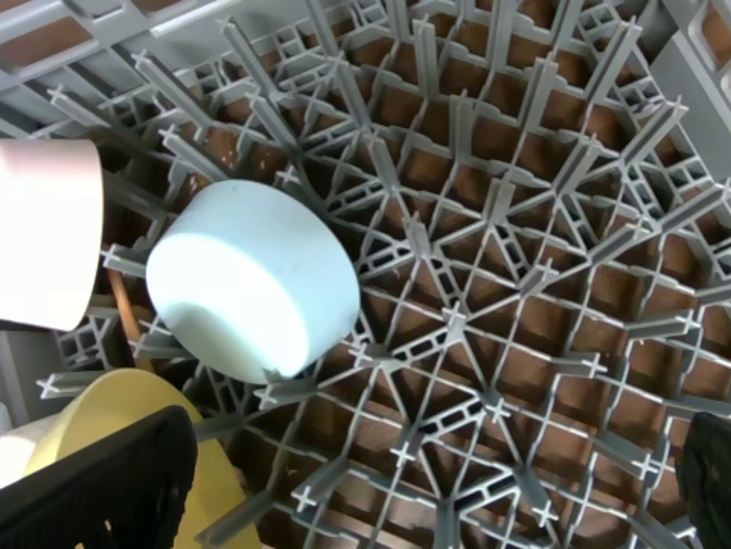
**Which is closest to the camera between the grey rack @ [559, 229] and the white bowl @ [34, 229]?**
white bowl

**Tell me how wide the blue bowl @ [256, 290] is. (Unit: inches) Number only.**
4.0

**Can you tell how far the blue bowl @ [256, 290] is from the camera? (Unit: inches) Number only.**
9.5

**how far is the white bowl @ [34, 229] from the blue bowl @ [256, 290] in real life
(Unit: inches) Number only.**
5.2

